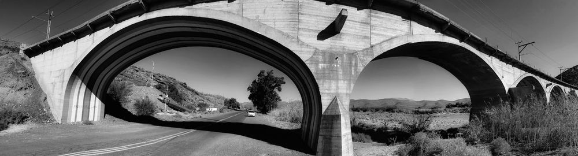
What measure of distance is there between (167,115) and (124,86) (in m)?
7.39

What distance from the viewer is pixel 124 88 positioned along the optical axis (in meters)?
28.0

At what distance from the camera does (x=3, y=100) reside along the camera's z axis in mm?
16250

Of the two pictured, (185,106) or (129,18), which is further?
(185,106)

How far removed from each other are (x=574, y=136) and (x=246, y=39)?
1371 cm

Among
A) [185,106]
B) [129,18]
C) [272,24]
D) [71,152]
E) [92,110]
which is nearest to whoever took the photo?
[71,152]

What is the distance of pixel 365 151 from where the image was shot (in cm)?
1325

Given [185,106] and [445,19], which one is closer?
[445,19]

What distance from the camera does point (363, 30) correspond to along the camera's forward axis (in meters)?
13.4

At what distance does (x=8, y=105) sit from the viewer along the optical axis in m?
15.9

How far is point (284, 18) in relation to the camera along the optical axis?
42.3 feet

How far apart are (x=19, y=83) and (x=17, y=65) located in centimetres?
207

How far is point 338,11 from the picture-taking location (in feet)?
43.9

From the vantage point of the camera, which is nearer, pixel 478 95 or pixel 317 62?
pixel 317 62

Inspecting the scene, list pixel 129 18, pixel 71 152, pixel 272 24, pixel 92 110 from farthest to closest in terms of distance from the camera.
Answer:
pixel 92 110
pixel 129 18
pixel 272 24
pixel 71 152

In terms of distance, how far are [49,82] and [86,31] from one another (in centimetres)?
494

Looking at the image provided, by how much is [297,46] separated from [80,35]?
15750mm

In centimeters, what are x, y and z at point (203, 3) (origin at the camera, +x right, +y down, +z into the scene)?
(-451, -390, 1357)

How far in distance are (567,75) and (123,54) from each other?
84318 mm

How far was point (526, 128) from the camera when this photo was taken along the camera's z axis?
1093 centimetres

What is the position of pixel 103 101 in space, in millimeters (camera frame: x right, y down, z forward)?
(-15217, 1917, 21172)

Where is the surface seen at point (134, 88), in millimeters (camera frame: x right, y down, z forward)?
(-29248, 1913, 48906)

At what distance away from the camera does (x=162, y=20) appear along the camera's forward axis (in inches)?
571
